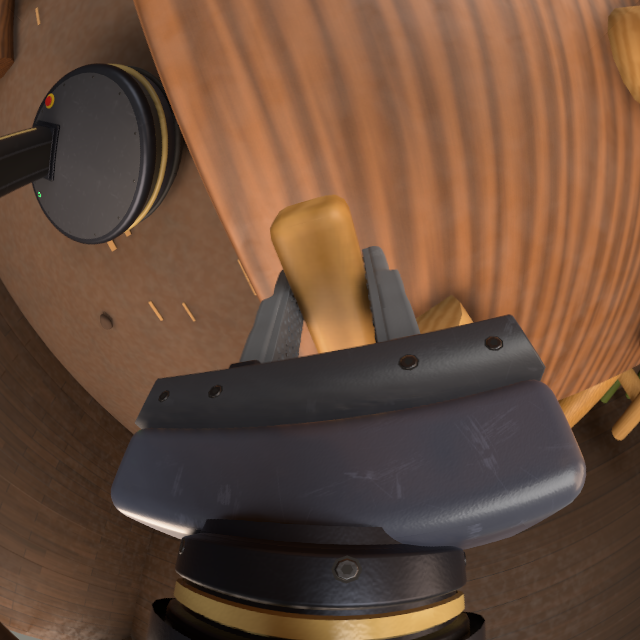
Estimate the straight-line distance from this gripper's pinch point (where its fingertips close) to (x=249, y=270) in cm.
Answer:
18.8

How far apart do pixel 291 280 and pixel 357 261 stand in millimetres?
30

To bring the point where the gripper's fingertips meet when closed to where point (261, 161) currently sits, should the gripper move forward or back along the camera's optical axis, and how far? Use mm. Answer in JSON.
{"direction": "forward", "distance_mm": 86}

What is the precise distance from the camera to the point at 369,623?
21 mm

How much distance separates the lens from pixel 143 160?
539 millimetres

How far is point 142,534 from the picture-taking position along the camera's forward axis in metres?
1.71

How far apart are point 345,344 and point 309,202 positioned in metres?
0.07

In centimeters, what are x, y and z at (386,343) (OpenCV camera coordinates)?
(1.6, 0.6, 6.7)

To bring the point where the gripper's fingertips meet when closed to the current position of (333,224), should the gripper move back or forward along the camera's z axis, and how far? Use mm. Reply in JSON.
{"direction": "back", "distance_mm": 49}

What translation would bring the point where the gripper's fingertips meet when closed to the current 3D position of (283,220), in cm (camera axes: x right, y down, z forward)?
(-2.2, -1.3, -4.6)

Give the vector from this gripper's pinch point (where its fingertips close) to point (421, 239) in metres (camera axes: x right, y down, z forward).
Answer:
(0.101, -0.060, 0.127)

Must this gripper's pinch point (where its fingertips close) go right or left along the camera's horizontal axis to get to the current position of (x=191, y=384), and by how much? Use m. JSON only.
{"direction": "left", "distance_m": 0.046}

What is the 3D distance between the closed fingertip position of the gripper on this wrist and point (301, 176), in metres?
0.15

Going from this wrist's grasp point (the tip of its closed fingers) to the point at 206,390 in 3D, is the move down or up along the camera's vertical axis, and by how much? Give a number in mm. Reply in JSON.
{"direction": "down", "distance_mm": 46}

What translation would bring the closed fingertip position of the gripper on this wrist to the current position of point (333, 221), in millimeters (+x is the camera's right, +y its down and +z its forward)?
(-2, -12, -49)

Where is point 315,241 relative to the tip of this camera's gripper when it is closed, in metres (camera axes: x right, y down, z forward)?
(-0.009, -0.005, -0.045)

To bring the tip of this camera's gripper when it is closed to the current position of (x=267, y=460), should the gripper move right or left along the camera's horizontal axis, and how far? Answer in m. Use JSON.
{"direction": "left", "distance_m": 0.018}

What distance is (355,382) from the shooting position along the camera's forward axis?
61 mm

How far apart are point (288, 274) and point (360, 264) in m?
0.03

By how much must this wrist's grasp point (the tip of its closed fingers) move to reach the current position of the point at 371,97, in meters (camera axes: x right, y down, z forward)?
(0.039, -0.173, 0.042)
